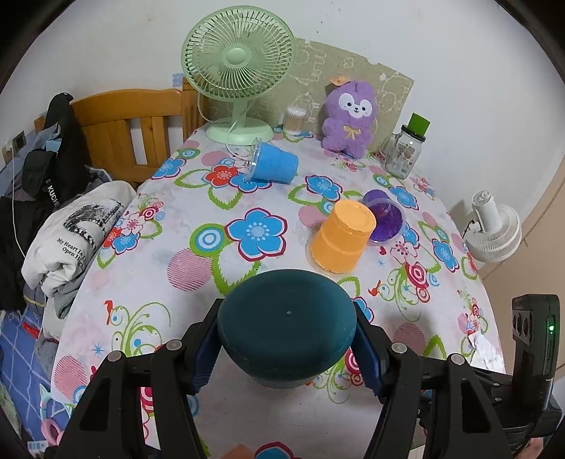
depth to the teal cup @ column 286, row 328 - 8.6 cm.
front-most of the wooden chair, the spot at column 239, row 313 - The spot at column 239, row 313.
the spot at column 327, row 252-to-purple cup @ column 385, row 215 depth gap - 7.6 cm.
blue cup in view - Yep.
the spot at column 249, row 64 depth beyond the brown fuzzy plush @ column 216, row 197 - No brown fuzzy plush in this image.
